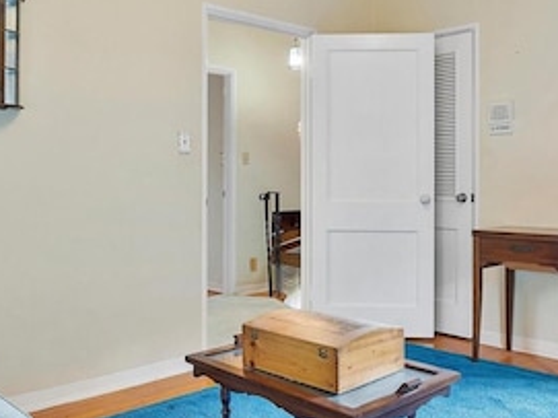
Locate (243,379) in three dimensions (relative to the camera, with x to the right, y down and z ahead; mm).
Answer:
(-92, 480, 1854)

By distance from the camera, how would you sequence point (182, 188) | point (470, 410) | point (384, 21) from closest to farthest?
point (470, 410), point (182, 188), point (384, 21)

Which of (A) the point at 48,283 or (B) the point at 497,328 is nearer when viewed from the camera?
(A) the point at 48,283

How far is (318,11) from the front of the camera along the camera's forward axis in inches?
164

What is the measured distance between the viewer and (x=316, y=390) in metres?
1.71

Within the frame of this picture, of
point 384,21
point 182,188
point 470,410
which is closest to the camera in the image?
point 470,410

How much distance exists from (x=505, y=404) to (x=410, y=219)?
56.6 inches

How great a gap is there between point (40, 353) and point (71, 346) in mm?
142

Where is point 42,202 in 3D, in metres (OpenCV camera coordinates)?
(-1.08, -0.04, 3.04)

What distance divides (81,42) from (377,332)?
2.14m

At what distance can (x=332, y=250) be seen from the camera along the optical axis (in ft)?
13.6

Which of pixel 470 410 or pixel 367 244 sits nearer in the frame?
pixel 470 410

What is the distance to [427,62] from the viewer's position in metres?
3.96

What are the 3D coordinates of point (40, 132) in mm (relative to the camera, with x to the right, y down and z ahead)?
(-1093, -362, 3012)

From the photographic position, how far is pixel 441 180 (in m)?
4.09

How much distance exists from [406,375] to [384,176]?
236cm

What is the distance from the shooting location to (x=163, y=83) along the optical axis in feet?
11.2

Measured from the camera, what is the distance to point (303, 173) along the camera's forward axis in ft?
13.8

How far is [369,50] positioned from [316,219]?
1.16m

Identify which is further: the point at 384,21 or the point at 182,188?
the point at 384,21

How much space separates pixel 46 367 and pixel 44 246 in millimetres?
560

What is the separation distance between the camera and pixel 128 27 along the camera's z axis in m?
3.26

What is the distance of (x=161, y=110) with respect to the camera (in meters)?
3.42
